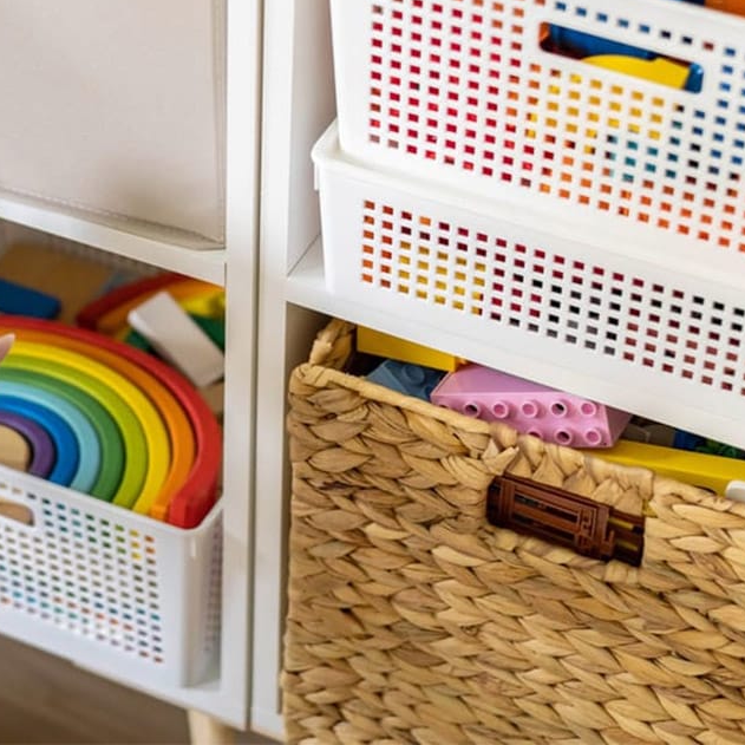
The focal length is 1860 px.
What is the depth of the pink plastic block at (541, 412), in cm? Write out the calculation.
Endpoints: (440, 381), (620, 437)
Real size ≈ 11.2 cm
Size in pixels = √((620 - 440)² + (437 - 381)²) = 189 px
Distance = focal length · real size / size in pixels = 1860 · 11.2 / 189 = 110.2 cm
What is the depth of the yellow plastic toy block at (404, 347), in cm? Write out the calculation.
Endpoints: (355, 338), (464, 364)
Real size ≈ 7.0 cm
Size in pixels = √((464 - 355)² + (364 - 338)²) = 112 px
Distance = focal length · real size / size in pixels = 1860 · 7.0 / 112 = 116.2 cm
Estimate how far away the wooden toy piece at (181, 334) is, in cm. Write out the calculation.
Endpoints: (142, 301), (218, 382)
Real size ≈ 9.1 cm
Size in pixels = √((218 - 142)² + (382 - 301)²) = 111 px
Distance = focal length · real size / size in pixels = 1860 · 9.1 / 111 = 152.5 cm
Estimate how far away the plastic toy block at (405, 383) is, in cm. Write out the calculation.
Endpoints: (369, 370), (435, 388)
Real size ≈ 4.2 cm
Size in pixels = √((435 - 369)² + (388 - 370)²) = 68 px
Distance = focal length · real size / size in pixels = 1860 · 4.2 / 68 = 114.9 cm
